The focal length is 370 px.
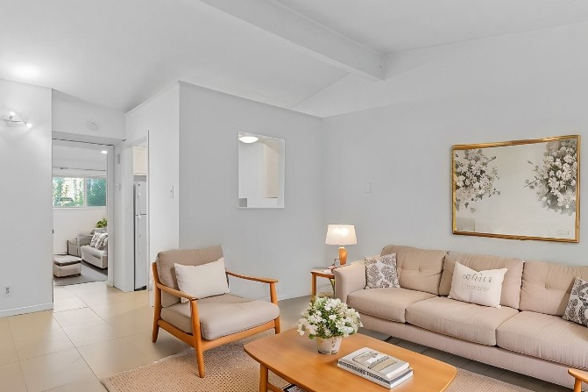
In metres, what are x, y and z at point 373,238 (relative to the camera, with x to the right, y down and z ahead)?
(0.90, 0.53, 4.78)

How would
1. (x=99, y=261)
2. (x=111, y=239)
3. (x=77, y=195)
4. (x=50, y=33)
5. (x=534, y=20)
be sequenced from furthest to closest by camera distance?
(x=77, y=195), (x=99, y=261), (x=111, y=239), (x=534, y=20), (x=50, y=33)

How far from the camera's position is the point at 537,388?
2.98 m

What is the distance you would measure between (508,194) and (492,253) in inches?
23.5

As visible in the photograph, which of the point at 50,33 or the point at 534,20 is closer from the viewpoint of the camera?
the point at 50,33

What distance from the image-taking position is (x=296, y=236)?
507 cm

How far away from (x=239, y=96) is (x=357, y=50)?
55.3 inches

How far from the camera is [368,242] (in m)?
4.82

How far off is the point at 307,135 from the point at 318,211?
42.3 inches

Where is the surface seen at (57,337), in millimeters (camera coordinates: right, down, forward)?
(-2329, 1382, 3257)

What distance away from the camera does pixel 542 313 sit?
3.40 metres

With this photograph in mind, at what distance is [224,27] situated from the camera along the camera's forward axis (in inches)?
136

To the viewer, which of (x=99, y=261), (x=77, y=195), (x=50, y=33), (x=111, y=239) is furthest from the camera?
(x=77, y=195)

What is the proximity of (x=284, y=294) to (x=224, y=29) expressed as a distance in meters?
3.24

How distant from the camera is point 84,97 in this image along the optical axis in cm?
435

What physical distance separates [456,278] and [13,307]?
470cm

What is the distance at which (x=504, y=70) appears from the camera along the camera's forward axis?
395cm

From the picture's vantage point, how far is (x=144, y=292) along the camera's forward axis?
501 cm

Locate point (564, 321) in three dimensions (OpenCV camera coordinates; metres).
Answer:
(1.99, 0.96, 3.21)

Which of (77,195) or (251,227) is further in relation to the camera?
(77,195)

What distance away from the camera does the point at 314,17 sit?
11.3 feet

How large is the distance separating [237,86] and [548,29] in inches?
117

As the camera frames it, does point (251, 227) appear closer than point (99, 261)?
Yes
